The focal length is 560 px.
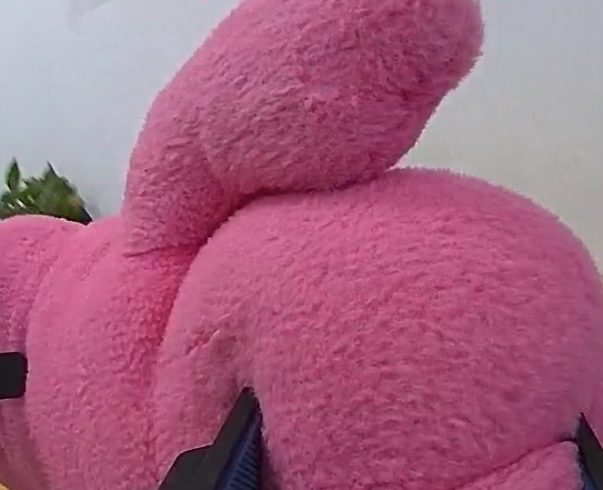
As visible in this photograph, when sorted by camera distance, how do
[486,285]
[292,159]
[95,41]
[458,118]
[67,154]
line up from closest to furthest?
[486,285] → [292,159] → [458,118] → [95,41] → [67,154]

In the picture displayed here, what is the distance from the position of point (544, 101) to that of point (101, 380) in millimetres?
603

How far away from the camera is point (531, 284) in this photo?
9.6cm

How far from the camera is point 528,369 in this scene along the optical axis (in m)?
0.09

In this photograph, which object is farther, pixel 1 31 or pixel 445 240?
pixel 1 31

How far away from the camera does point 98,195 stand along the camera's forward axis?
125.4 centimetres

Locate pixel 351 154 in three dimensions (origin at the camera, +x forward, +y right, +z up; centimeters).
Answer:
(11.4, 1.0, 1.9)

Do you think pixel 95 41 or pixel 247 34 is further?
pixel 95 41

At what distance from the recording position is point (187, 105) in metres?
0.13

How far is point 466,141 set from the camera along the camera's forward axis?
0.68 meters

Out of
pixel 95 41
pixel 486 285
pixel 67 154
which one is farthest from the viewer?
pixel 67 154

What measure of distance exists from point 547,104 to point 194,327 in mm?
600

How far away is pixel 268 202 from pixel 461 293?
50mm

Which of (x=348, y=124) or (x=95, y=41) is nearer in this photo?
(x=348, y=124)

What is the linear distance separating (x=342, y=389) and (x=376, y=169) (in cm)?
4.8

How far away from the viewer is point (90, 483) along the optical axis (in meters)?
0.15

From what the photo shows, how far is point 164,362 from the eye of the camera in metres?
0.13

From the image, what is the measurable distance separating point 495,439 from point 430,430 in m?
0.01

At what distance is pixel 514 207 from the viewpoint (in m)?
0.11

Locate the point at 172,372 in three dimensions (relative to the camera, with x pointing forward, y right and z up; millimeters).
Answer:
(127, -31, -29)

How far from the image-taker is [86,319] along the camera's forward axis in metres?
0.16

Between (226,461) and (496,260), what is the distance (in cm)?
6.0

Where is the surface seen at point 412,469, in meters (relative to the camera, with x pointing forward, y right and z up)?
(0.088, 0.018, -0.038)
